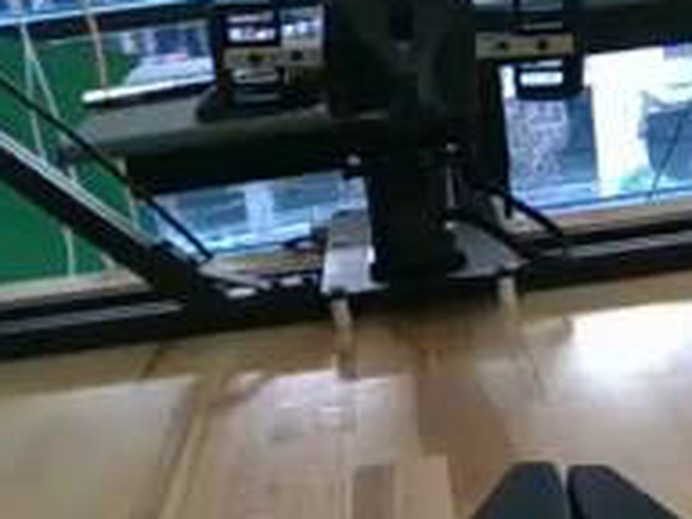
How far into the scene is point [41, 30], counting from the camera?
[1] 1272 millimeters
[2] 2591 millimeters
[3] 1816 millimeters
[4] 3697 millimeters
[4] 3697 millimeters
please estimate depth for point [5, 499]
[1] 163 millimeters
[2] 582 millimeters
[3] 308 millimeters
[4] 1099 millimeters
[2] 582 millimeters
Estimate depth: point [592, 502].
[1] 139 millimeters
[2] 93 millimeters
[2] 93 millimeters
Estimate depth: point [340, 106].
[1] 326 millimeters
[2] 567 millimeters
[2] 567 millimeters
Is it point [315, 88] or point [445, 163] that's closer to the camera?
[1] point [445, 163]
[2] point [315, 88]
[2] point [315, 88]
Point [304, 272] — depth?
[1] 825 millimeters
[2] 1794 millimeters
[1] 825 millimeters
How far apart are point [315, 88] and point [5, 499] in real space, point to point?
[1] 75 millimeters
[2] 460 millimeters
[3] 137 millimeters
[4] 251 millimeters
[4] 251 millimeters
